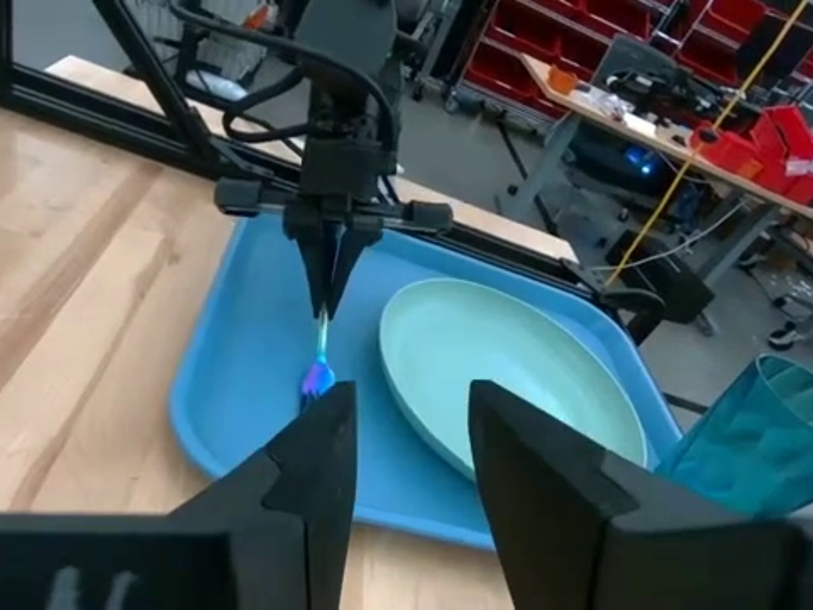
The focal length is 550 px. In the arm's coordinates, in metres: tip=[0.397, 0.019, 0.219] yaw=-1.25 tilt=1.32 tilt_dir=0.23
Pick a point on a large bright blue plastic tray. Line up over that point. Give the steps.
Large bright blue plastic tray: at (248, 356)
Where the gripper would land: below the image
Gap right in the image ≈ -0.022 m
Gap up in the image ≈ 0.228 m
Image right, in the arm's axes = (cos(yaw), sin(yaw)) = (cos(-1.25), sin(-1.25)) = (0.315, -0.949)
Image up, in the arm's axes = (-sin(yaw), cos(yaw)) = (0.949, 0.315)
Move = gap right · image right + gap up · image up = -0.022 · (0.315, -0.949) + 0.228 · (0.949, 0.315) = (0.209, 0.093) m
Target = tip + move = (0.397, 0.019) + (0.209, 0.093) = (0.606, 0.112) m
Distance to move = √(0.209² + 0.093²) = 0.229 m
Already lined up (within 0.02 m)? 0.229 ≥ 0.02, so no
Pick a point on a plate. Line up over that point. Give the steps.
Plate: at (463, 336)
Where the gripper would land: below the image
Gap right in the image ≈ 0.164 m
Gap up in the image ≈ 0.324 m
Image right, in the arm's axes = (cos(yaw), sin(yaw)) = (cos(-1.25), sin(-1.25)) = (0.315, -0.949)
Image up, in the arm's axes = (-sin(yaw), cos(yaw)) = (0.949, 0.315)
Move = gap right · image right + gap up · image up = 0.164 · (0.315, -0.949) + 0.324 · (0.949, 0.315) = (0.359, -0.054) m
Target = tip + move = (0.397, 0.019) + (0.359, -0.054) = (0.756, -0.035) m
Distance to move = √(0.359² + (-0.054)²) = 0.363 m
Already lined up (within 0.02 m)? 0.363 ≥ 0.02, so no
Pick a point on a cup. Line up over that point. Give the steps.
Cup: at (786, 443)
Where the gripper would land: below the image
Gap right in the image ≈ 0.298 m
Gap up in the image ≈ 0.144 m
Image right, in the arm's axes = (cos(yaw), sin(yaw)) = (cos(-1.25), sin(-1.25)) = (0.315, -0.949)
Image up, in the arm's axes = (-sin(yaw), cos(yaw)) = (0.949, 0.315)
Move = gap right · image right + gap up · image up = 0.298 · (0.315, -0.949) + 0.144 · (0.949, 0.315) = (0.231, -0.237) m
Target = tip + move = (0.397, 0.019) + (0.231, -0.237) = (0.628, -0.218) m
Distance to move = √(0.231² + (-0.237)²) = 0.331 m
Already lined up (within 0.02 m)? 0.331 ≥ 0.02, so no
